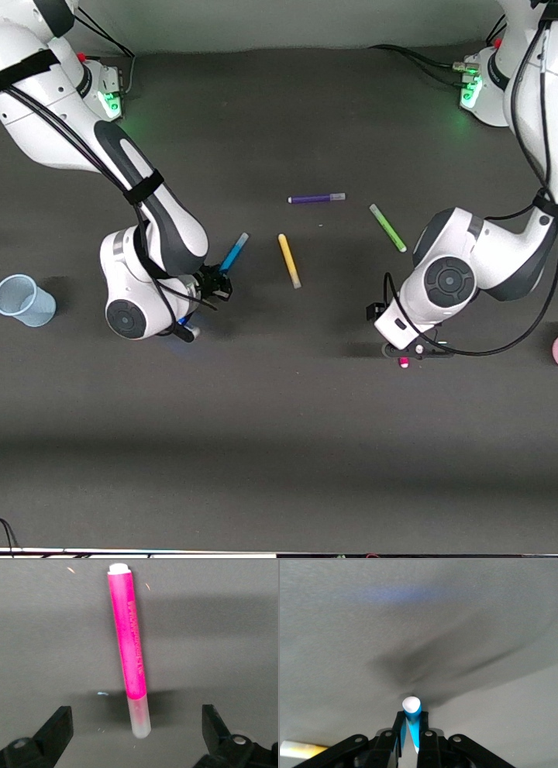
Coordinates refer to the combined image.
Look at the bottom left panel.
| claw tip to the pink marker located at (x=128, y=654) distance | 2.0in |
